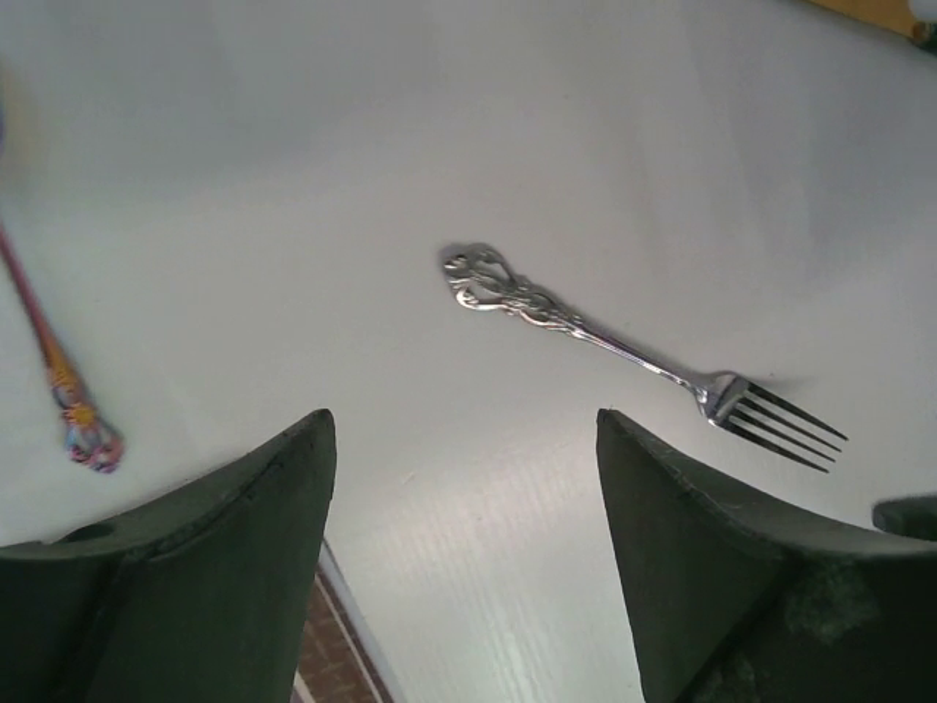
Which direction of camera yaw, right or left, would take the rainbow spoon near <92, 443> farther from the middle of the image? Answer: right
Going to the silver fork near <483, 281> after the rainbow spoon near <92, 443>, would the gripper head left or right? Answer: right
